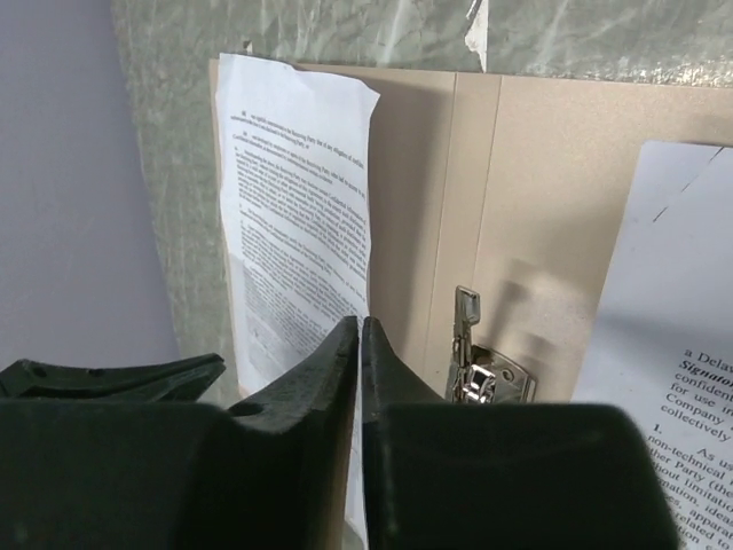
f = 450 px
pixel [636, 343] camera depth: 0.139 meters
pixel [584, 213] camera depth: 0.142 meters
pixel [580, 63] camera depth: 0.134 meters
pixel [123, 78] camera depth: 0.541 meters
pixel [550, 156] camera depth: 0.146 meters
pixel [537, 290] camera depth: 0.162 meters
